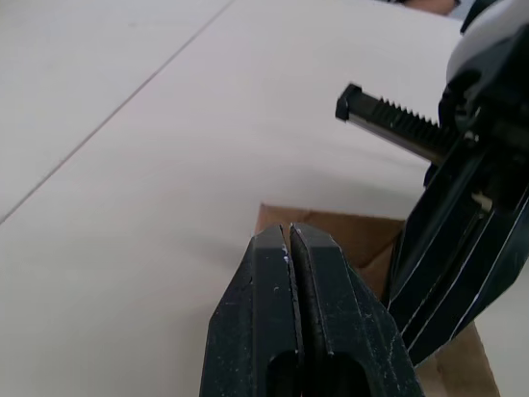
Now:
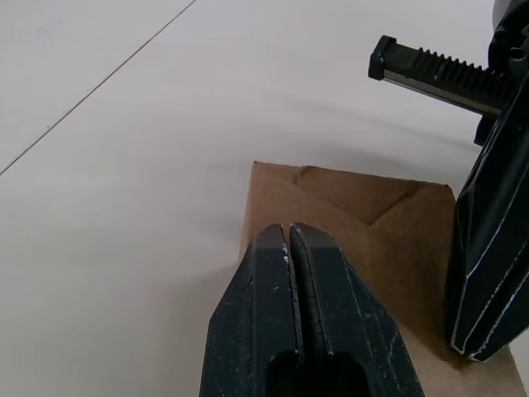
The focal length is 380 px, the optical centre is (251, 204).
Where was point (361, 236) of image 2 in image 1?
hidden
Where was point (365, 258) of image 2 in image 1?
hidden
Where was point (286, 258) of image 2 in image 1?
on the gripper
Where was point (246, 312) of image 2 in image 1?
on the gripper
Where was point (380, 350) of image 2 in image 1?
on the gripper
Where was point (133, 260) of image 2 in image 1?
[127, 281]
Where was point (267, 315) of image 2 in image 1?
on the gripper
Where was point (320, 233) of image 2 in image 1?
on the gripper
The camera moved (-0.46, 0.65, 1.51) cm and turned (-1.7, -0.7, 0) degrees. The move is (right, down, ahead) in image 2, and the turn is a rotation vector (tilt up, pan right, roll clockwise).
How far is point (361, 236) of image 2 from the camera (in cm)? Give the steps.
In image 1: hidden, so can't triangulate
Estimated depth ≈ 11.1 cm
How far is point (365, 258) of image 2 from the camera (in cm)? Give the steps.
In image 1: hidden, so can't triangulate
Estimated depth ≈ 10.6 cm
